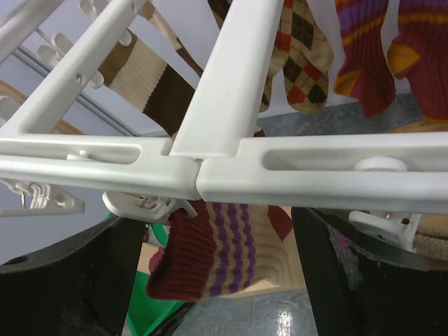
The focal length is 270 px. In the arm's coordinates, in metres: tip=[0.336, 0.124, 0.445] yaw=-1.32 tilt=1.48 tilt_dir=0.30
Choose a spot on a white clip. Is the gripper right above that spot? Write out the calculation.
White clip: pixel (136, 206)
Where the gripper would land: (219, 206)
Offset right in the picture ≈ -0.014 m
Offset up in the picture ≈ -0.015 m
Picture right, in the arm's axes = (cos(yaw), sin(yaw)) = (cos(-1.32), sin(-1.32)) = (0.248, -0.969)
Picture up, in the arm's axes = (-sin(yaw), cos(yaw)) = (0.969, 0.248)
Move = offset right * picture right + offset up * picture up = -0.014 * (0.248, -0.969) + (-0.015) * (0.969, 0.248) = (-0.018, 0.010) m
Goal = tip + move = (0.336, 0.124) + (-0.018, 0.010) = (0.318, 0.134) m
Length of the move = sqrt((-0.018)^2 + 0.010^2) = 0.021 m
Lined up (within 0.02 m)? 0.021 >= 0.02, so no
